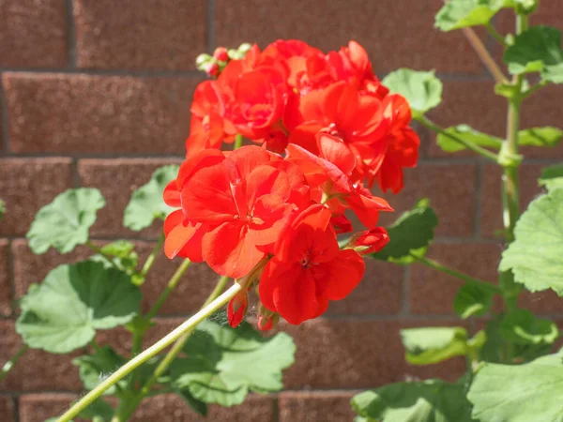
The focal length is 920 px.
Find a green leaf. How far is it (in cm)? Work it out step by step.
Pixel: (231, 363)
Endpoints: (170, 372), (293, 354)
Apparent span = sqrt((293 - 170)**2 + (372 - 354)**2) = 124 px
Physical span ~ 6.7 cm
Distance from the camera = focal length * physical span / apparent span = 920 * 6.7 / 124 = 49.7 cm
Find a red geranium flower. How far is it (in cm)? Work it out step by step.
Pixel: (309, 268)
Endpoints: (285, 319), (329, 211)
Apparent span = sqrt((329 - 285)**2 + (319 - 211)**2) = 117 px
Physical span ~ 4.0 cm
Distance from the camera = focal length * physical span / apparent span = 920 * 4.0 / 117 = 31.5 cm
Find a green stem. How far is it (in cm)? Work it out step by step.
Pixel: (455, 273)
Endpoints: (410, 254), (499, 291)
Apparent span = sqrt((499 - 410)**2 + (291 - 254)**2) = 96 px
Physical span ~ 5.1 cm
Distance from the camera = focal length * physical span / apparent span = 920 * 5.1 / 96 = 48.9 cm
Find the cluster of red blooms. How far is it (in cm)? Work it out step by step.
Pixel: (288, 175)
Endpoints: (235, 324), (330, 52)
Apparent span = sqrt((330 - 235)**2 + (324 - 52)**2) = 288 px
Physical span ~ 10.3 cm
Distance from the camera = focal length * physical span / apparent span = 920 * 10.3 / 288 = 32.9 cm
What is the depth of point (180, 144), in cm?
56.2
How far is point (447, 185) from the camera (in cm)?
57.3
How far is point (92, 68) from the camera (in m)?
0.555
